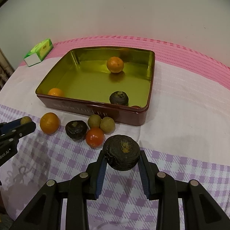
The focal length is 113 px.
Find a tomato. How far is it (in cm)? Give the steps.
Location: (95, 137)
Endpoints: (90, 147), (99, 128)
Size in pixels = √((99 - 90)² + (147 - 128)²) = 21 px
Physical size ≈ 3.2 cm
Distance = focal length · physical size / size in pixels = 113 · 3.2 / 21 = 17.2 cm
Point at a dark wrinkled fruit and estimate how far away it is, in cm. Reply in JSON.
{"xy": [122, 155], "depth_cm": 10.5}
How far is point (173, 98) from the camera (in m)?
0.21
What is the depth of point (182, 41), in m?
0.29
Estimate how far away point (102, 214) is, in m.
0.14
